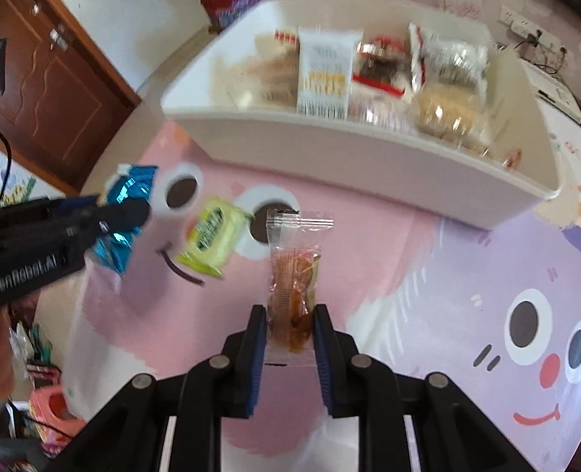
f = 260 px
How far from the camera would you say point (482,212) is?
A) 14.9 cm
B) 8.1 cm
A)

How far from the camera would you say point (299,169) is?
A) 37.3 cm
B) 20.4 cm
B)

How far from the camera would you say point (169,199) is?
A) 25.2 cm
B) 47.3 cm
A)

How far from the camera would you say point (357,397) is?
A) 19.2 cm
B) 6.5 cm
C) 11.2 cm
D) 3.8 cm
B)

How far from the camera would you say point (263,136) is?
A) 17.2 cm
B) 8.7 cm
A)

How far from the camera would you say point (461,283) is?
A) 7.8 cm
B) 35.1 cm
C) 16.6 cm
C)

